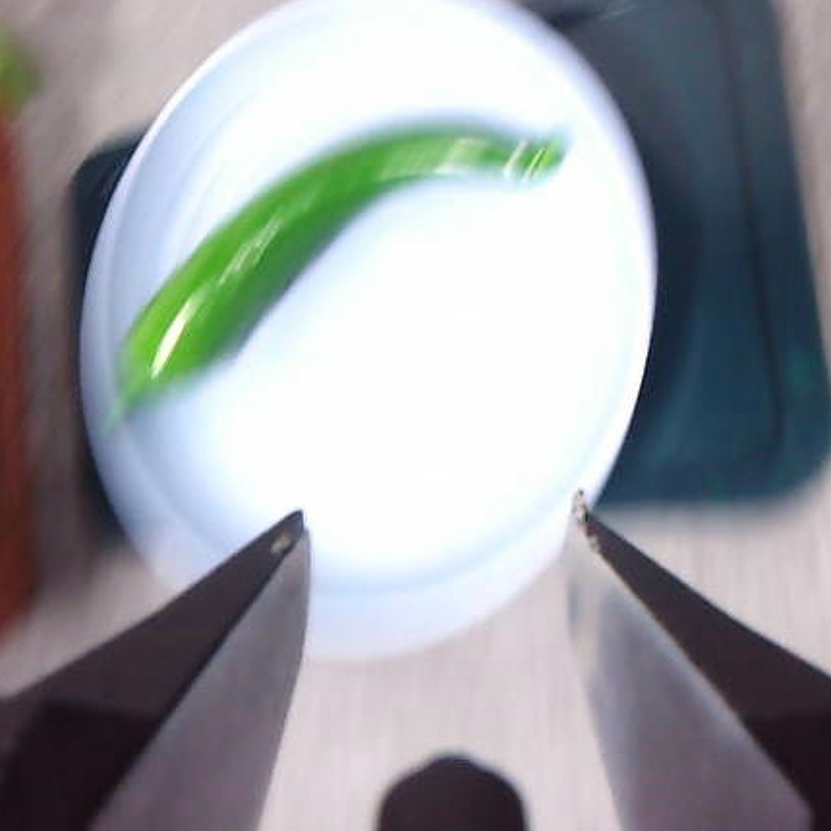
find the forward offset of the pepper at pixel <300, 242> from the fingertips along the gripper's axis
Round it.
~16 cm
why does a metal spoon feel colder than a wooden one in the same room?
metal conducts heat away from your hand faster than wood does.
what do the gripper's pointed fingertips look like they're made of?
metal or hard plastic
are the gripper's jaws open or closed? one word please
open
Is the gripper lined up with the pepper at pixel <300, 242> to within 3 cm? Answer yes or no.
no
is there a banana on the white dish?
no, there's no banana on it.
